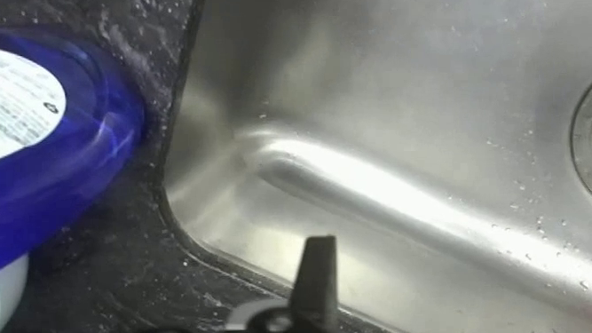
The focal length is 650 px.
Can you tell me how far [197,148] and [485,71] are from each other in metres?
0.185

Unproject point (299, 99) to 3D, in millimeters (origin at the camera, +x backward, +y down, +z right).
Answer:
(-443, -45, 3)

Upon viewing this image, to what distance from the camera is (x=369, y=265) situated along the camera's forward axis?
15.56 inches

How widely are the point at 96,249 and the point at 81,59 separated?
0.122 m

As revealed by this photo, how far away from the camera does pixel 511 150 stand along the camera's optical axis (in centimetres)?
41.8

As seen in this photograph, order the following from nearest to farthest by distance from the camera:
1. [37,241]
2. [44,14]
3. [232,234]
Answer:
[37,241] < [44,14] < [232,234]

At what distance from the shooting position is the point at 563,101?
0.398m

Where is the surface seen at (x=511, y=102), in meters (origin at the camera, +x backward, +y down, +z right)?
(-0.408, -0.042, 0.139)

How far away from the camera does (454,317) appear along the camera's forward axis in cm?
37.3

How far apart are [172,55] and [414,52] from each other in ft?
0.568

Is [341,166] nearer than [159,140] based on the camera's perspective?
No

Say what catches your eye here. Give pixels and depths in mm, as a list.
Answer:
- rectangular stainless-steel sink [468, 20]: 398 mm

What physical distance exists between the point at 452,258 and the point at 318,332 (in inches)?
13.07

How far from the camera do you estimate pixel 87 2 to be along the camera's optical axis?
0.304 metres

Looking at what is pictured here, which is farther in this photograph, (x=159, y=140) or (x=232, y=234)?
(x=232, y=234)

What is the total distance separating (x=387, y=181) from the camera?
438 millimetres

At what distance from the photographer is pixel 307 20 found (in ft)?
1.389

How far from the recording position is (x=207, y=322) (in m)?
0.369
